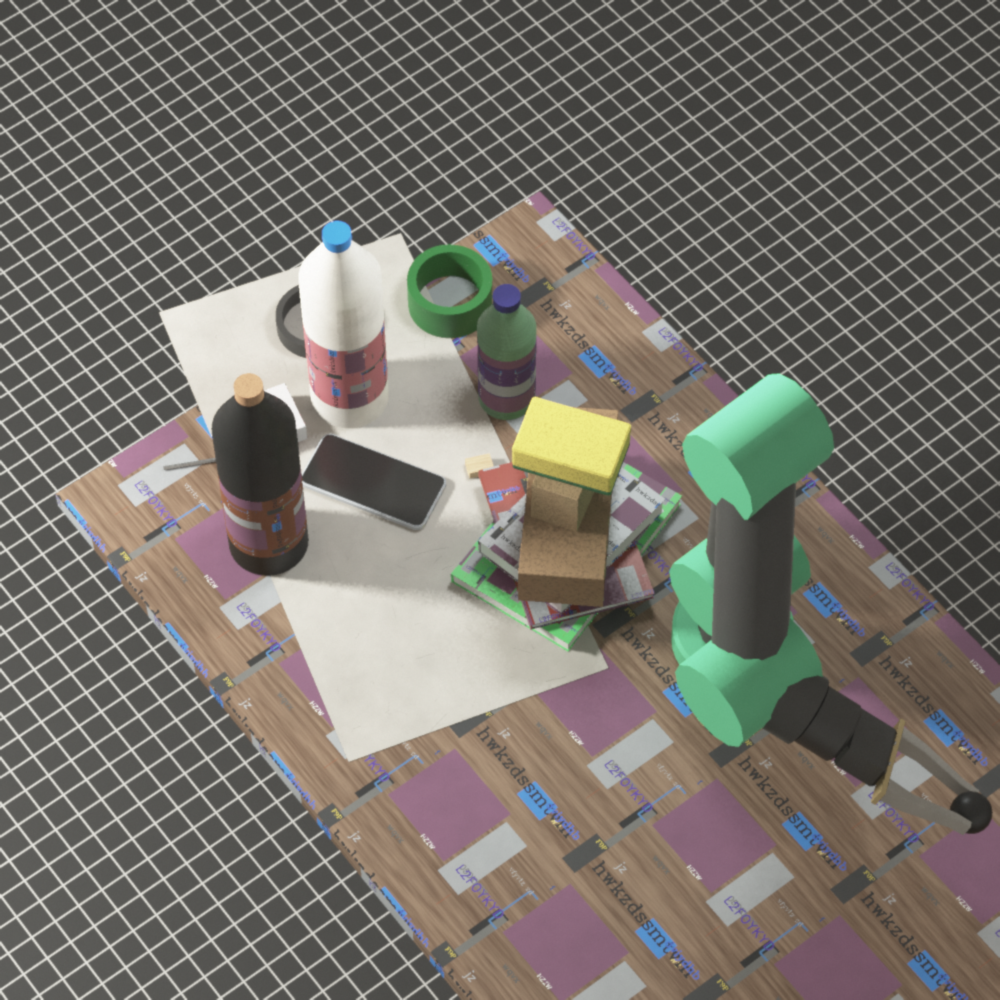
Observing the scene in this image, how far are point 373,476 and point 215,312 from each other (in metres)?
0.29

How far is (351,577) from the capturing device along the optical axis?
11.179 ft

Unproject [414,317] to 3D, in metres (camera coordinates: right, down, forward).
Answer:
(-0.098, -0.208, 3.572)

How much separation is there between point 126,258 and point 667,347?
1.23 metres

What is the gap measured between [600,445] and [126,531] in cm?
56.0

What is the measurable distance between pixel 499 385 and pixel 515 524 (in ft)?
0.56

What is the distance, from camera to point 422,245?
4544 millimetres

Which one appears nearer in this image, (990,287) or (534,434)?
(534,434)

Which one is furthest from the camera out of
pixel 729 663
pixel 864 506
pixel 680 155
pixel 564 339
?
pixel 680 155

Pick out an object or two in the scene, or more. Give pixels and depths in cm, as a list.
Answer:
- bottle (506, 355): 340.1 cm

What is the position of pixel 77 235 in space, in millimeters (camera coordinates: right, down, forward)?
(-615, -385, 4555)

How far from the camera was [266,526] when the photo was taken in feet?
10.89

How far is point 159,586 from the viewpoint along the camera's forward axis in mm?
3403

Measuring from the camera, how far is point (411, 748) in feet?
10.83

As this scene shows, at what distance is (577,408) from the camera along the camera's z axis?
3.38 m

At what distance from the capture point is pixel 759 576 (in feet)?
9.95

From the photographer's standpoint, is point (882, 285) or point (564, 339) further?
point (882, 285)

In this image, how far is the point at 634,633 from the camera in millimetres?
3371
